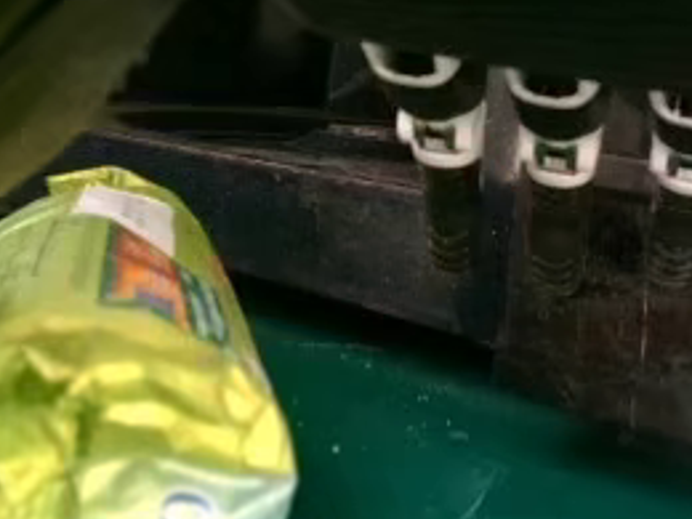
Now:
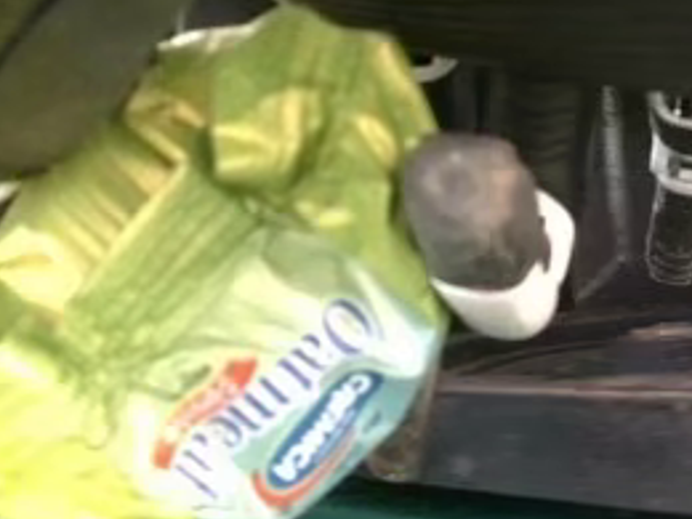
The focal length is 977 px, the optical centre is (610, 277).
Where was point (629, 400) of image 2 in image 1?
[240, 166]
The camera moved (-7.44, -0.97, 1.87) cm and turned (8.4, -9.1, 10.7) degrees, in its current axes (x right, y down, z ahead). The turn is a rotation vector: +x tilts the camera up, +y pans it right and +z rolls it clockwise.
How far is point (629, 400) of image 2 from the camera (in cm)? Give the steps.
Match in image 1: (240, 166)
Lens distortion: too large to triangulate
Estimated depth ≈ 29.0 cm
